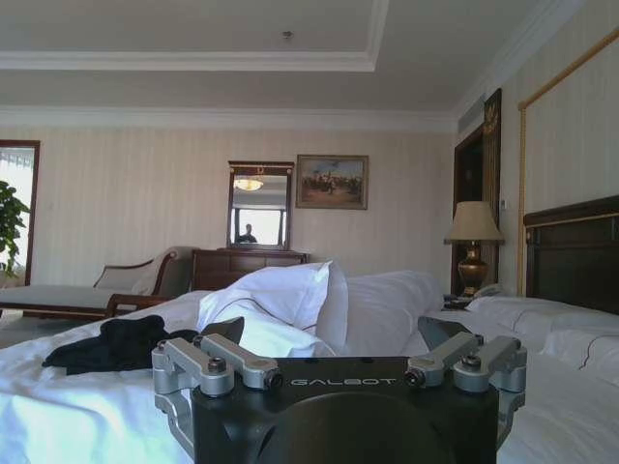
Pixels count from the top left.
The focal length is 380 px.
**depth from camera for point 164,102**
4.15 m

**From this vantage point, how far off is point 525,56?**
2.60 m

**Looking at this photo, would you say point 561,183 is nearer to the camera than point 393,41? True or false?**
True

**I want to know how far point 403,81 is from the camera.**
3.45 m

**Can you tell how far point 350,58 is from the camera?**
3.25 m

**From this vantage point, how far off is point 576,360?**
1.13 m

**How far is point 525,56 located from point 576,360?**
2.28 m

